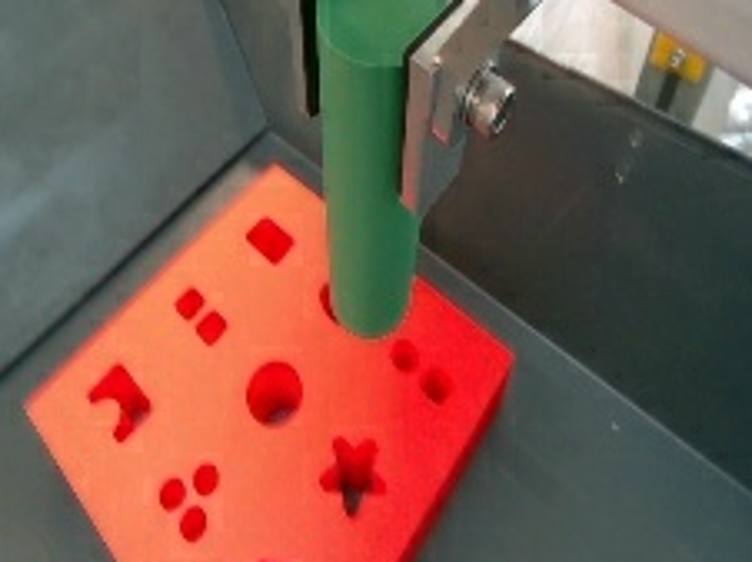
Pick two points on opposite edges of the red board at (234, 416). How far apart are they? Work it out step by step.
Physical size ≈ 23.2 cm
Endpoints: (114, 318), (408, 558)
Size in pixels = √((408 − 114)² + (558 − 318)²) = 380 px
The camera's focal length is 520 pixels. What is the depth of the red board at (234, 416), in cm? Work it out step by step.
Depth = focal length × physical size ÷ size in pixels = 520 × 23.2 ÷ 380 = 31.7 cm
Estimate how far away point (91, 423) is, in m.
0.326
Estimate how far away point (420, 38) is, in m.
0.117
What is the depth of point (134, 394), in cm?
35.7
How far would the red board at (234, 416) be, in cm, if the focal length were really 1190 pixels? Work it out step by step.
Depth = focal length × physical size ÷ size in pixels = 1190 × 23.2 ÷ 380 = 72.7 cm
